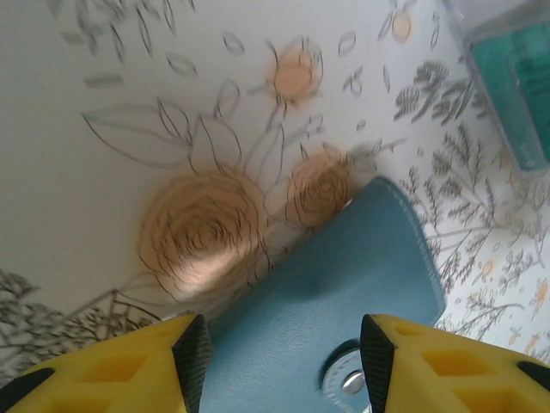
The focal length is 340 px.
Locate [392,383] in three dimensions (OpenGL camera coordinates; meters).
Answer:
(0.024, -0.037, -0.070)

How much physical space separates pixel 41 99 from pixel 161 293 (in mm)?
58

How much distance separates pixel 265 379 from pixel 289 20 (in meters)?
0.106

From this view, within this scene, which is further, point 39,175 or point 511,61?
point 511,61

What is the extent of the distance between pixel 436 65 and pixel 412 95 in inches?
0.66

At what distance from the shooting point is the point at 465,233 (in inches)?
6.80

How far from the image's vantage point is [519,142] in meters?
0.165

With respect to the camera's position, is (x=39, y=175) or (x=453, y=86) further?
(x=453, y=86)

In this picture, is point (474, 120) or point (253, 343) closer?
point (253, 343)

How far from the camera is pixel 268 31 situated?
94 millimetres

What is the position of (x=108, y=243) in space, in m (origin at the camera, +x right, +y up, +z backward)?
(-0.044, -0.010, -0.087)

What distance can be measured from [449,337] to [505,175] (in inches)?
5.61

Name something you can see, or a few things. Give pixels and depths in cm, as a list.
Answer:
- teal leather [344, 283]: 10.8 cm

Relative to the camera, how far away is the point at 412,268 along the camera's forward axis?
0.122 metres

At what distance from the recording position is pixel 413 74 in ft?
0.413

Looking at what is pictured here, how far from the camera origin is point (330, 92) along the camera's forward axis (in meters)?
0.109

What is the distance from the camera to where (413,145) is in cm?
13.6

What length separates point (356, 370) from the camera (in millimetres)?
115
